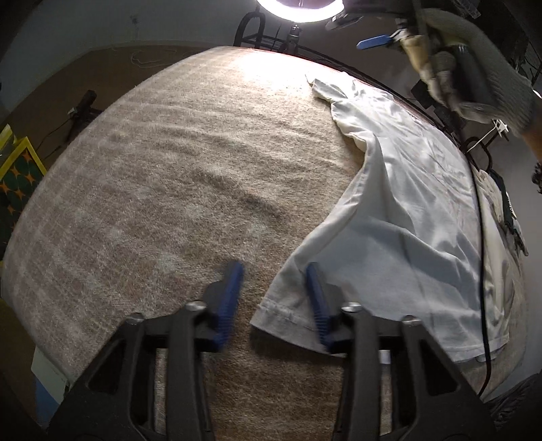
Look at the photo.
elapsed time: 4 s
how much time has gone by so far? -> 4 seconds
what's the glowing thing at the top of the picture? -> it's a bright, rounded white lamp.
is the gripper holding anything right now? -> it doesn't look like it's gripping anything
Assess if the white T-shirt seen at x=400, y=217 is at a larger distance from the camera than point x=301, y=107. -> nope
Would you say point x=242, y=41 or point x=369, y=253 is farther from the camera? Answer in a sentence. -> Comparing point x=369, y=253 and point x=242, y=41, the more distant object is point x=242, y=41.
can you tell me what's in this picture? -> a robot's black gripper is over a round table covered in brown woven cloth, with a pale piece of fabric spread on it and a bright lamp at the back.
